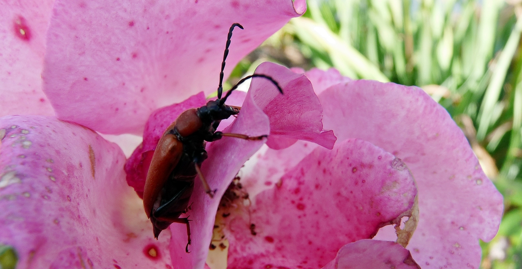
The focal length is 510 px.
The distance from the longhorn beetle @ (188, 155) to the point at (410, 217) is one inch.
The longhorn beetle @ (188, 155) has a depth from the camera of two inches.
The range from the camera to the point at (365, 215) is two inches.
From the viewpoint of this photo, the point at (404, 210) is two inches away.
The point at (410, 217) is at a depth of two inches.
